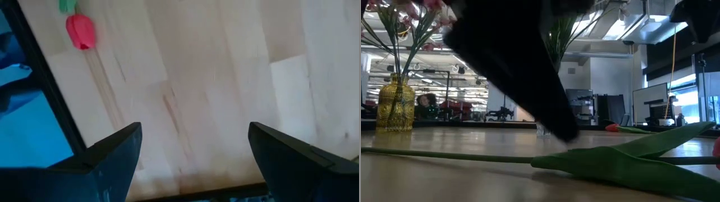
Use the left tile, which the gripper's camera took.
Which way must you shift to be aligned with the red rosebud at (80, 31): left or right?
left
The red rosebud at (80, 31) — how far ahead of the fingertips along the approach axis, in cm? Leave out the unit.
17.2
